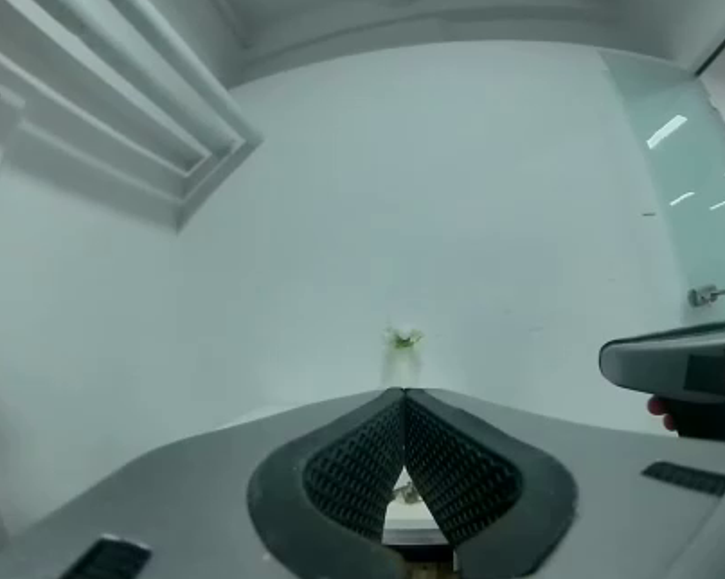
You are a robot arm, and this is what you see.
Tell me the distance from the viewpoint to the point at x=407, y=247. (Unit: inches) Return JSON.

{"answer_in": 40.1}

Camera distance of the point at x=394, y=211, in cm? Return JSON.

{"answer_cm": 104.2}

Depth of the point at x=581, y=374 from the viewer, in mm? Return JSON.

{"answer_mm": 807}

